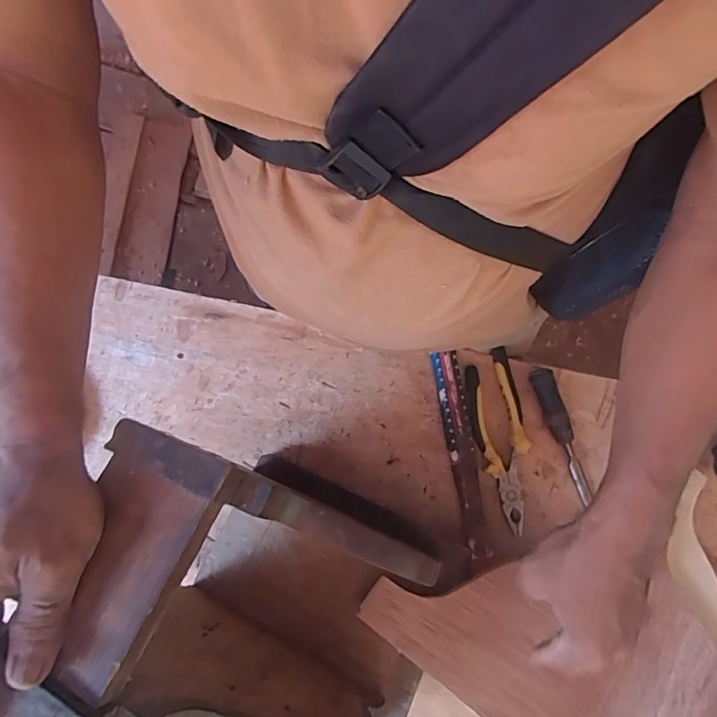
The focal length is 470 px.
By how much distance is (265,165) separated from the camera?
0.858 feet

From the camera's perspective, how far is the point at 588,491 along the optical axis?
54.4 cm

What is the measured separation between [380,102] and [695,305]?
0.810 ft

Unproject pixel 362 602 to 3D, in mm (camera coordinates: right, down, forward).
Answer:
(4, 242, 457)

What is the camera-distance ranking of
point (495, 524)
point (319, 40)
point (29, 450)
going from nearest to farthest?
point (319, 40), point (29, 450), point (495, 524)

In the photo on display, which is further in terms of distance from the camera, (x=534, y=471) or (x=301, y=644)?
(x=534, y=471)

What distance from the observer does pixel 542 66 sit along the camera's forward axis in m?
0.161

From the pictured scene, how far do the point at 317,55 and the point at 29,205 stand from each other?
0.194m

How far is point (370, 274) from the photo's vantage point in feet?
0.936

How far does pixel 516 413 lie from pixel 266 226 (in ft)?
1.276

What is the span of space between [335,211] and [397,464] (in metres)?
0.373

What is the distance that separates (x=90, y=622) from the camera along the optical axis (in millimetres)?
254

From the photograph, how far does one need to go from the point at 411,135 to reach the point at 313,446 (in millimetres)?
425

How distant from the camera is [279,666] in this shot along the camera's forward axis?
15.73 inches

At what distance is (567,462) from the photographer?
556 mm

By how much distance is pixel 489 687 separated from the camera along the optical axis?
0.443 m

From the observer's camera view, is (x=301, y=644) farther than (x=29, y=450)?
Yes

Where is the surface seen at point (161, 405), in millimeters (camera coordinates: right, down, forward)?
(-243, 58, 576)

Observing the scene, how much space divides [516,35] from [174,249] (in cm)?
135.4

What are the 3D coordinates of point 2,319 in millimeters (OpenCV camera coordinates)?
(-202, -22, 266)

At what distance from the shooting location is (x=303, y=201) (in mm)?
260

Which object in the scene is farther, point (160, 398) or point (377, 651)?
point (160, 398)

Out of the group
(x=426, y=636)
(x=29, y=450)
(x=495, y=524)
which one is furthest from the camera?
(x=495, y=524)
